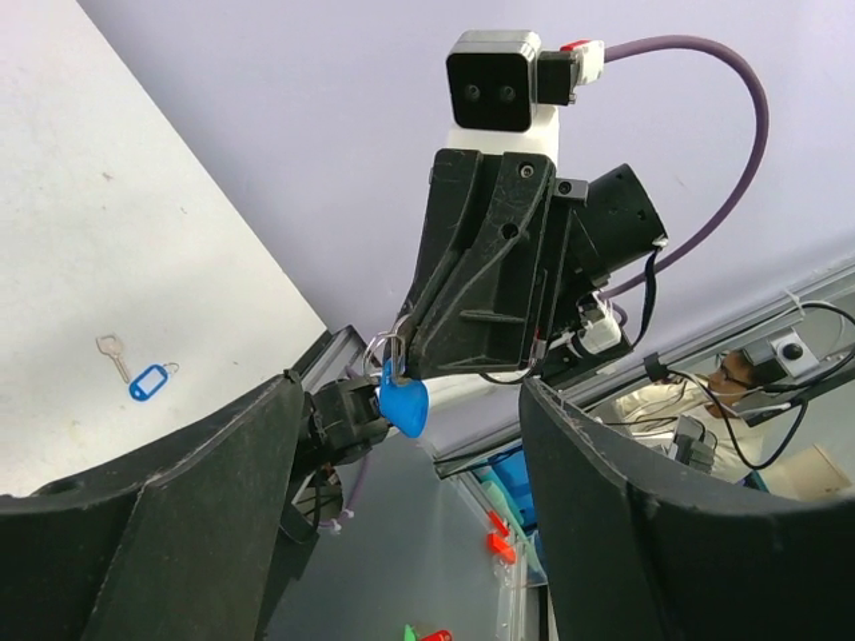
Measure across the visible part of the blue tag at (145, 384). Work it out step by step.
Actual size: about 4.4 cm
Opposite edges: (133, 397), (163, 367)
Size in the image = sqrt((163 - 133)^2 + (397 - 367)^2) = 42 px
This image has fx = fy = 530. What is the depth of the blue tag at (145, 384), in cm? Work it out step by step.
Depth = focal length * actual size / size in the image = 530 * 4.4 / 42 = 55.5 cm
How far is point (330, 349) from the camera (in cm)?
81.1
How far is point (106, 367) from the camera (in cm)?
49.0
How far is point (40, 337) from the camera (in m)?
0.452
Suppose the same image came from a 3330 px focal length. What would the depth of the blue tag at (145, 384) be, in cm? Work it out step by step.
Depth = focal length * actual size / size in the image = 3330 * 4.4 / 42 = 348.9 cm
